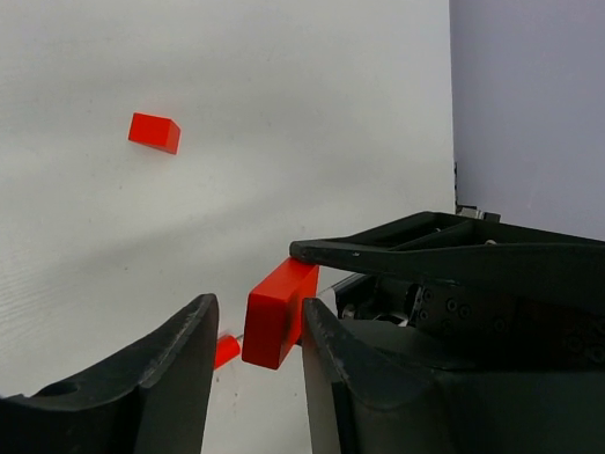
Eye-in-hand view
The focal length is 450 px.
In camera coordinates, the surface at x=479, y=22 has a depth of 76.3 centimetres.
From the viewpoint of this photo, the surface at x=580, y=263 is 14.3 centimetres away.
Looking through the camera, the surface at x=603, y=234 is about 72.6 centimetres away.
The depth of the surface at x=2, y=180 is 32.5 centimetres.
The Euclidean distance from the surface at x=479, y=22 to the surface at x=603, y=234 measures 38.9 centimetres.
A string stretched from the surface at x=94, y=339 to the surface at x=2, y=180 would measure 15.3 centimetres.
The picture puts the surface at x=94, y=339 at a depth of 38.5 centimetres.
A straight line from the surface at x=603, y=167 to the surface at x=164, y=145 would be 64.7 centimetres long.
